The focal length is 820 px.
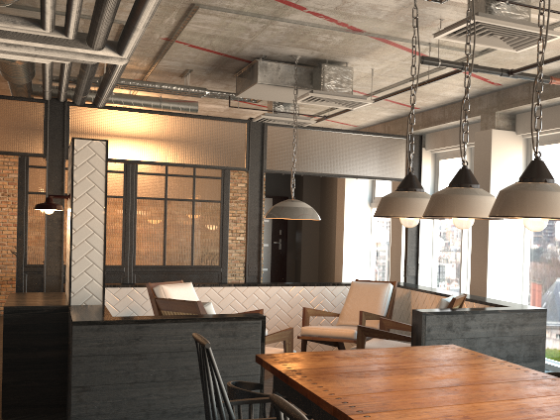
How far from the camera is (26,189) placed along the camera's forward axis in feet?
37.2

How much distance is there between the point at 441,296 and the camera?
28.9 feet

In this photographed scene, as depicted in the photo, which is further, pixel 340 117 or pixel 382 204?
pixel 340 117

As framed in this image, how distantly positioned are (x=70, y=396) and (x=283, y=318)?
4.00 m

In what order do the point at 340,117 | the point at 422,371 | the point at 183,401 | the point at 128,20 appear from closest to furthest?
the point at 422,371, the point at 128,20, the point at 183,401, the point at 340,117

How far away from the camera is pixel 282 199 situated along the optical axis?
18.4 metres

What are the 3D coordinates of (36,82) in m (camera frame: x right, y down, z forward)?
(-2.68, -1.49, 11.91)

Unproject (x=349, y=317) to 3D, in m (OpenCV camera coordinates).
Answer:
(0.71, 1.17, 9.47)

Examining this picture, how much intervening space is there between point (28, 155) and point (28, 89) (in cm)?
69

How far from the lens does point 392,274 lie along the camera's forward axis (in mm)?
12324

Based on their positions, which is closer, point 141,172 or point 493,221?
point 493,221

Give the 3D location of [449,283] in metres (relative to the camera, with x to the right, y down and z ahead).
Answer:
(2.20, 1.01, 11.55)

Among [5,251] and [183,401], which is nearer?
[183,401]

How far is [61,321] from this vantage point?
743 centimetres

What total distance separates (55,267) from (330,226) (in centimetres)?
713

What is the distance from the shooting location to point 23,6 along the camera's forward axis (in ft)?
25.1

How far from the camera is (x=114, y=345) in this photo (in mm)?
6338

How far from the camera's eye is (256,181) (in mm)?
10820

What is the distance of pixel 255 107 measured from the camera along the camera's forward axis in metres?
12.5

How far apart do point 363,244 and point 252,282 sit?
4870mm

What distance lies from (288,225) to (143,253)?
23.2ft

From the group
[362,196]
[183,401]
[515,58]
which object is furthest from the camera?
[362,196]

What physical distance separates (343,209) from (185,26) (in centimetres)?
753
